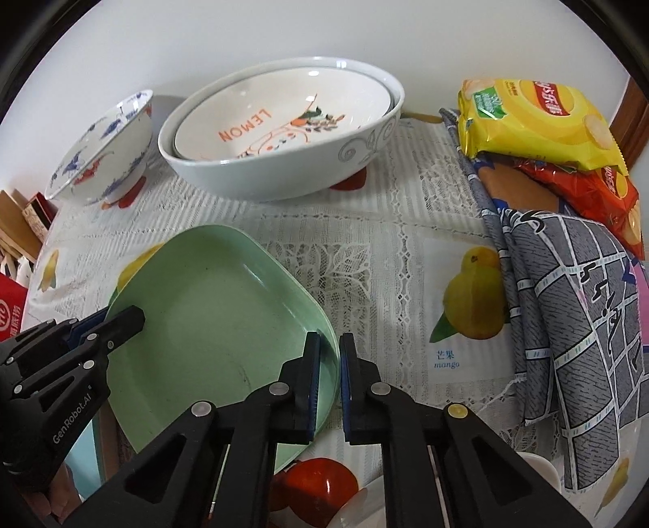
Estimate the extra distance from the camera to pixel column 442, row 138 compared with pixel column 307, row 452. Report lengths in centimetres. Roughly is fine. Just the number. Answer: 10
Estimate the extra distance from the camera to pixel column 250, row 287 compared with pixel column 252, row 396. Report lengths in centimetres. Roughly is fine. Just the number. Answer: 8
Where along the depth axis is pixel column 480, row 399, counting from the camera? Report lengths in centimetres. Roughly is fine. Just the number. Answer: 12
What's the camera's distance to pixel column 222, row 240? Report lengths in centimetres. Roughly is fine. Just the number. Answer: 14
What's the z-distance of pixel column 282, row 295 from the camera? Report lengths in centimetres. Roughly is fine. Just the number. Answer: 14
